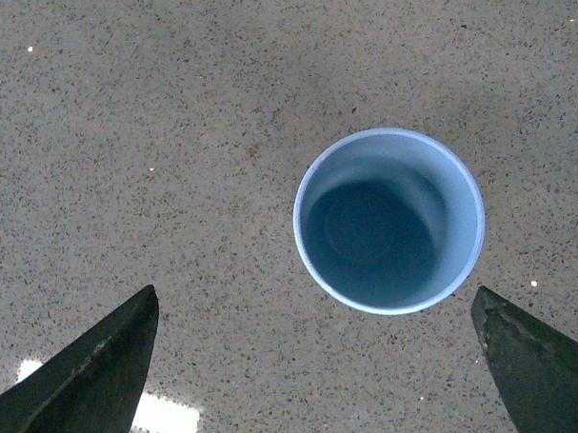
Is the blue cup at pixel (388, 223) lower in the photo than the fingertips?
no
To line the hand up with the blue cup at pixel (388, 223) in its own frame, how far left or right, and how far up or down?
6.8 cm right / 6.1 cm down
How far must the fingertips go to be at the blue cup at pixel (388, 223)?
17.0 cm
